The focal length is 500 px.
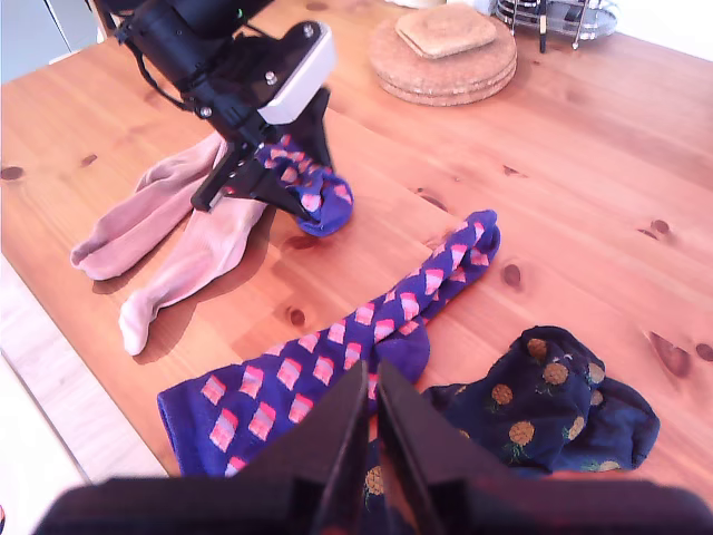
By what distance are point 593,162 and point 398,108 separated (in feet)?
0.739

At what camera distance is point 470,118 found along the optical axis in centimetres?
57.9

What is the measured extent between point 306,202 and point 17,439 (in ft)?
0.894

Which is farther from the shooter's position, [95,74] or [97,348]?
[95,74]

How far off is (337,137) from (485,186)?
17.8 centimetres

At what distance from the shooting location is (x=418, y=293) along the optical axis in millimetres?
385

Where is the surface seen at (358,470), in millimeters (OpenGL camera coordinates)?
(-1, -43, -108)

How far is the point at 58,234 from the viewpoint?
0.493m

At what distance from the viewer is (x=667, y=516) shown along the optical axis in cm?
5.2

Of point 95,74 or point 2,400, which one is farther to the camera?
point 95,74

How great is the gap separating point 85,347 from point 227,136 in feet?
0.674

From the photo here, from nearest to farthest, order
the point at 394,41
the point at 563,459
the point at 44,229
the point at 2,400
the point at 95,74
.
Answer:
1. the point at 563,459
2. the point at 2,400
3. the point at 44,229
4. the point at 394,41
5. the point at 95,74

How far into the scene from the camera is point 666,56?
0.639 m

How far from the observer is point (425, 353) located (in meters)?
0.368

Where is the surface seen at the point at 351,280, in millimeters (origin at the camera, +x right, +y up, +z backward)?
(-11, -9, -438)

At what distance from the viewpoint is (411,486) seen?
3.34 inches

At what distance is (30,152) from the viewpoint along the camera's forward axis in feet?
1.906

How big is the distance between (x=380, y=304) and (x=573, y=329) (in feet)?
0.498

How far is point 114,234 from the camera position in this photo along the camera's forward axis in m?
0.456

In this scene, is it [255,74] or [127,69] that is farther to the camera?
[127,69]

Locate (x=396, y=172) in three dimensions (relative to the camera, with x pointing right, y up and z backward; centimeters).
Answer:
(3.3, 10.2, -52.6)

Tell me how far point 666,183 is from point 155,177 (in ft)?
1.645

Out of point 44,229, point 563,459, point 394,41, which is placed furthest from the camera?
point 394,41
